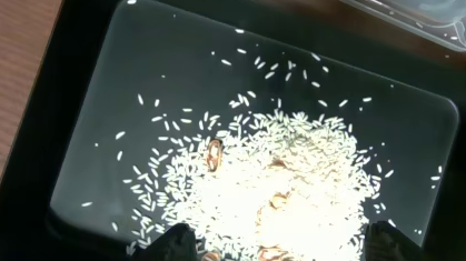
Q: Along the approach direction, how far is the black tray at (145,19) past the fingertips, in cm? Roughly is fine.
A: 17 cm
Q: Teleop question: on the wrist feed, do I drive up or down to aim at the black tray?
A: Up
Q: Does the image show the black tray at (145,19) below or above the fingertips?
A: Above
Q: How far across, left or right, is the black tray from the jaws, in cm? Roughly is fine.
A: Left 9 cm
